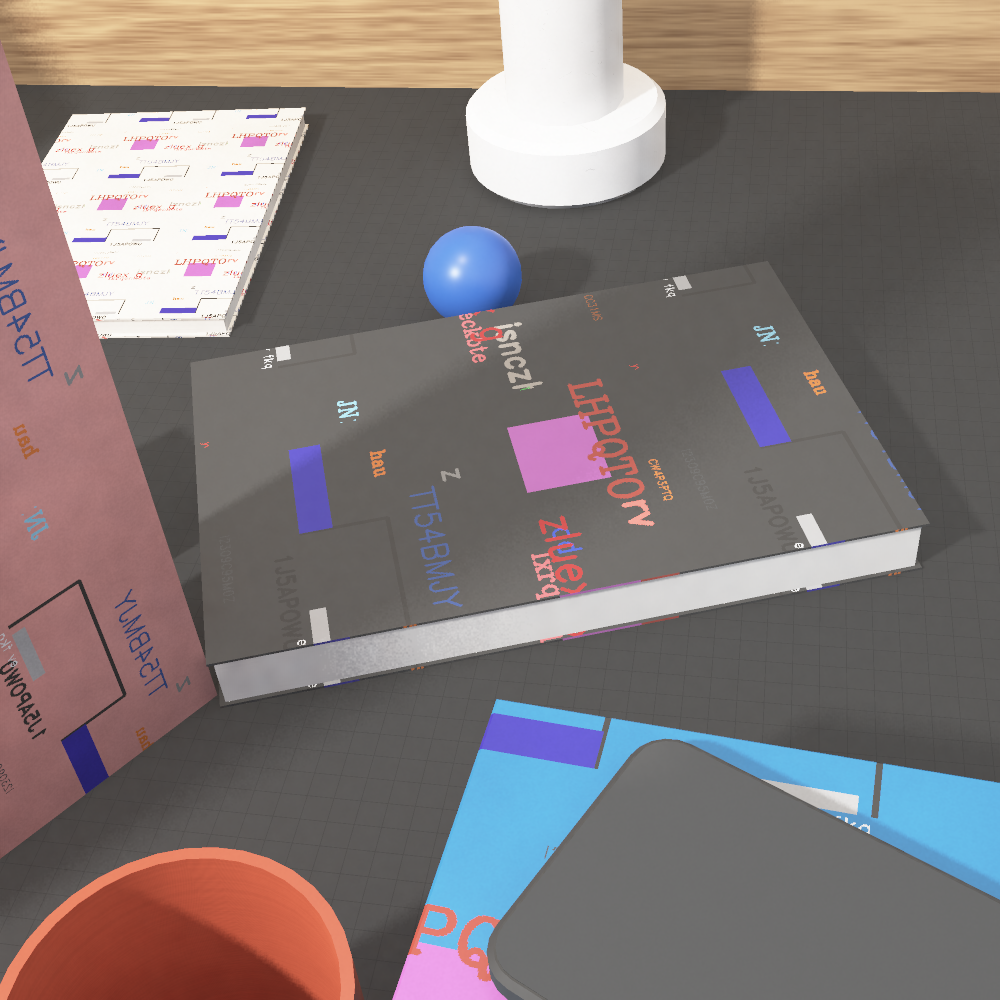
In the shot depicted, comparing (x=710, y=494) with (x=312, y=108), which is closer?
(x=710, y=494)

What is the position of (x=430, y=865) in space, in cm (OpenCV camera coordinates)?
(-2.1, 10.9, 42.2)

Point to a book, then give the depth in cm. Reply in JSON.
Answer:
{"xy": [170, 212], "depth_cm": 69.2}

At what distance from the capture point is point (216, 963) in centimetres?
36.3

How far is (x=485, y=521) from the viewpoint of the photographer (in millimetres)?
497

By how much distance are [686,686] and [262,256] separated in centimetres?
32.8

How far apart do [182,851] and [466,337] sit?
29.3 centimetres

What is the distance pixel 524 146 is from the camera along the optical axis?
2.191 feet

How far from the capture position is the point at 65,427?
1.247 feet

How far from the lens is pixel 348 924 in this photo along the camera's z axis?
1.343ft

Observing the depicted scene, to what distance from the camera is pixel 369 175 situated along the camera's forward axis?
725 millimetres

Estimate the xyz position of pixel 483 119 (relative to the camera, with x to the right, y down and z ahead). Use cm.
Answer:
(-0.8, -18.5, 68.7)

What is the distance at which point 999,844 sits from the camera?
31.2 cm

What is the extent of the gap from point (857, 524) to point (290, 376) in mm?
231

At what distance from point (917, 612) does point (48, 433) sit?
28.7cm

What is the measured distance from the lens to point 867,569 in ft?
1.611

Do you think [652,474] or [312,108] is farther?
[312,108]

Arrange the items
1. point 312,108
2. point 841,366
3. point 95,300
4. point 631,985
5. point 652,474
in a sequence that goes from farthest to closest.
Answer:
point 312,108, point 95,300, point 841,366, point 652,474, point 631,985
